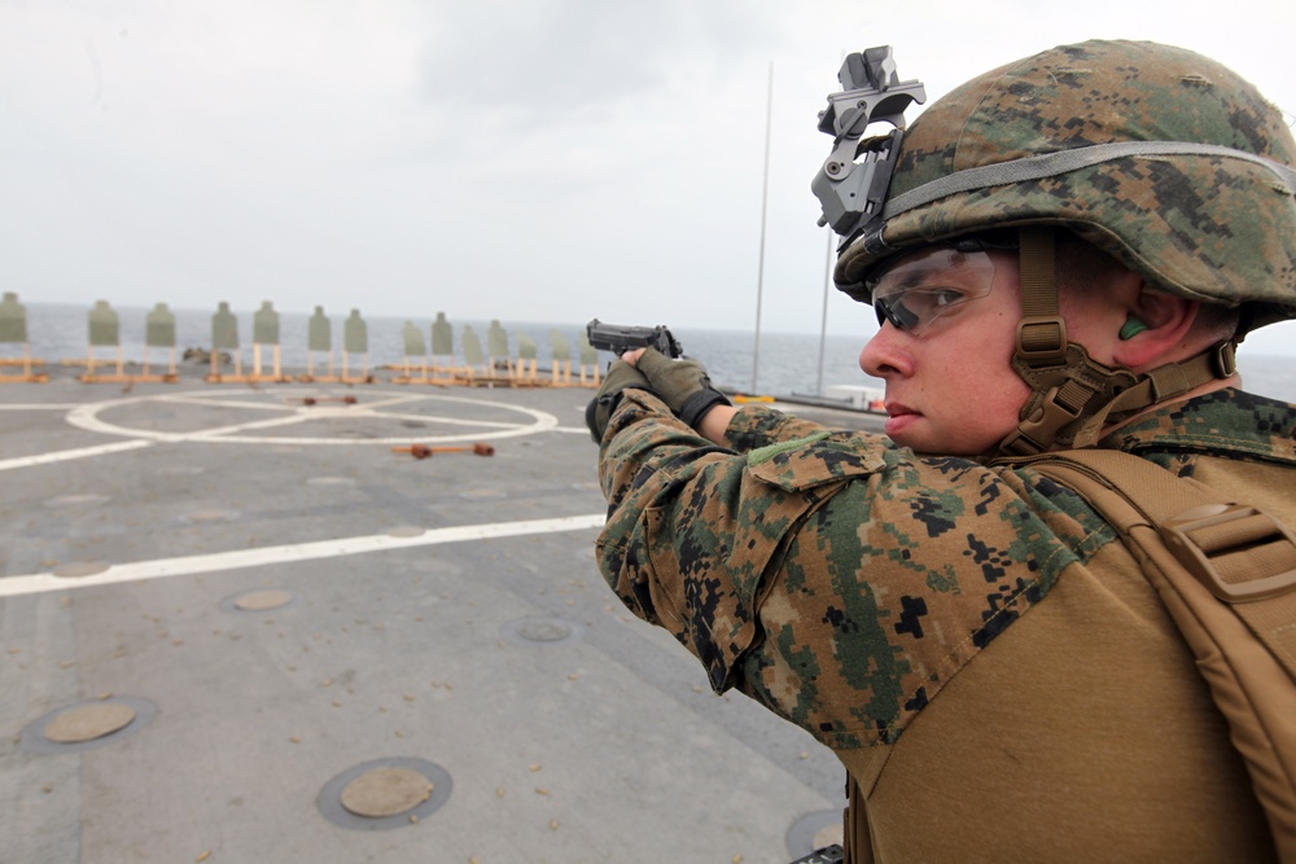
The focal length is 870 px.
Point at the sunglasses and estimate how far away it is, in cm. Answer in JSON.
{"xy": [929, 286], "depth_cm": 63.7}
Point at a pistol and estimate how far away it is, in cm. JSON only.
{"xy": [633, 338], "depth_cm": 134.8}
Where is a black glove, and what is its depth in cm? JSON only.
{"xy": [681, 385], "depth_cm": 102.0}
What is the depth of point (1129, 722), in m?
0.475
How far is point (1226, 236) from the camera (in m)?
0.585
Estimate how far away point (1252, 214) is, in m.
0.589
